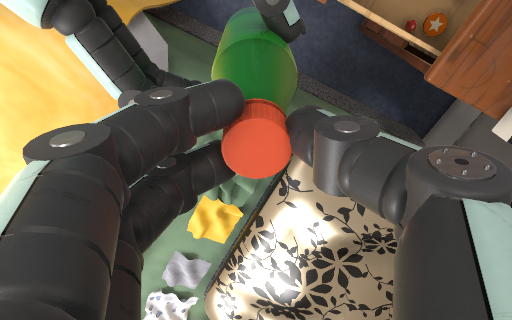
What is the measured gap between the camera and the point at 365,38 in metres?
1.01

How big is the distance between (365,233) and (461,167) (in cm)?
50.4

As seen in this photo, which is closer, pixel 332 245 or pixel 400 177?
pixel 400 177

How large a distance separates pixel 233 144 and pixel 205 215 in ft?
2.03

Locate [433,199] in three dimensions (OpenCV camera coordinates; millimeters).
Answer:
(45, 10, 82)

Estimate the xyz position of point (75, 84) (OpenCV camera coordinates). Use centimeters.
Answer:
(-26.7, -11.2, 48.0)

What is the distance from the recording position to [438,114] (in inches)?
44.51

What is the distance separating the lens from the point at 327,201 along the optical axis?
0.57 metres

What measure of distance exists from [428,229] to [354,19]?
1.04m

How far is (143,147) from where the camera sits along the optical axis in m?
0.10

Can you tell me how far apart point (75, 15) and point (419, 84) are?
1.12 m

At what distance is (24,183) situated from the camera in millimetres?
72

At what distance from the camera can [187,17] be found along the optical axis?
88.7 cm

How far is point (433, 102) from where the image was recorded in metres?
1.11

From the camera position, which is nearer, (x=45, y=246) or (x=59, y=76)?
(x=45, y=246)

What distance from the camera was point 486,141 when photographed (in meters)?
0.94

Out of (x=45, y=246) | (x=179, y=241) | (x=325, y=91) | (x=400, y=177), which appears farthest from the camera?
(x=325, y=91)

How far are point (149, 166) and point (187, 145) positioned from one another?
2.2 cm

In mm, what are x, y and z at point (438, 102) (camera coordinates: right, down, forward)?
(622, -196, 1109)

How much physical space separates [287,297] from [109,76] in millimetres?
591

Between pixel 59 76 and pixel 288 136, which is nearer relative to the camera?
pixel 288 136

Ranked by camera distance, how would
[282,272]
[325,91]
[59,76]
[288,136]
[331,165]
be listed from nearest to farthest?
1. [331,165]
2. [288,136]
3. [59,76]
4. [282,272]
5. [325,91]

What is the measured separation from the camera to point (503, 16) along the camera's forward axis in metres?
0.47
